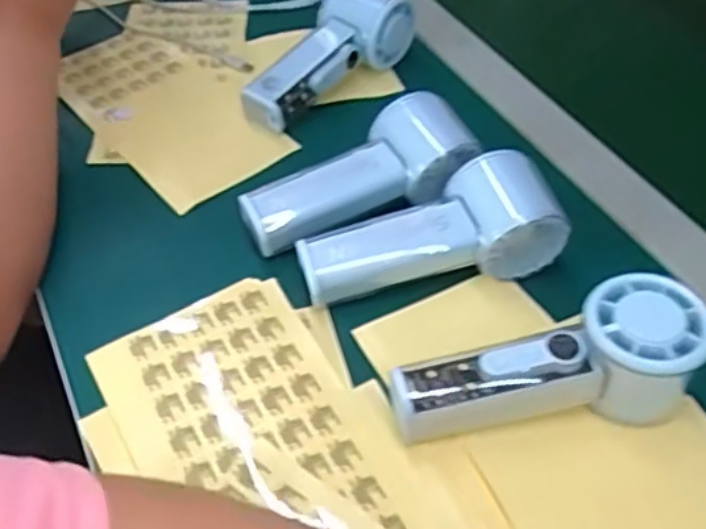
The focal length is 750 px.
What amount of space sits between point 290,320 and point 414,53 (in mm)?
276

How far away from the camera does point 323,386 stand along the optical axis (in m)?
0.40

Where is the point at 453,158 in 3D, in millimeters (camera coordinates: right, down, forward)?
(60, -64, 456)

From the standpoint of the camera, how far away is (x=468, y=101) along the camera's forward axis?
0.58 m

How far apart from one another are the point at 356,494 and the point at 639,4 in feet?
2.71

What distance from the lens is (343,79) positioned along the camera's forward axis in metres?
0.57

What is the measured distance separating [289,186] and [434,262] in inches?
4.07

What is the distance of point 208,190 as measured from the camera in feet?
1.66

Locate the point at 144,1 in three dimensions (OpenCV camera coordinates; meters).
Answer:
(-0.188, -0.237, 0.663)

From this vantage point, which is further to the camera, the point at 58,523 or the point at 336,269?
the point at 336,269

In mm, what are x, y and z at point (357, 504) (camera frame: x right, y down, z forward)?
(2, 112, 351)

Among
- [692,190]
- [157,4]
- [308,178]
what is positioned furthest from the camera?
[692,190]

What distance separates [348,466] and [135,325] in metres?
0.16

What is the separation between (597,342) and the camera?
14.42 inches

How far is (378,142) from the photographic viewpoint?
0.49m

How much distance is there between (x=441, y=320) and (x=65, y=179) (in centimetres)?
28.7

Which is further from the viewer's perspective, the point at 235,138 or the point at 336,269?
the point at 235,138

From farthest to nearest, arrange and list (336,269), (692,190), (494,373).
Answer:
(692,190)
(336,269)
(494,373)

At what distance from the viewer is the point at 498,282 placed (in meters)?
0.46

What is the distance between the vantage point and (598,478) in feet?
1.25

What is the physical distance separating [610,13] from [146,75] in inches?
25.82

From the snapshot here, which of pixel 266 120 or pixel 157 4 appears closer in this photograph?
pixel 266 120

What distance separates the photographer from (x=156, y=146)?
0.54 metres
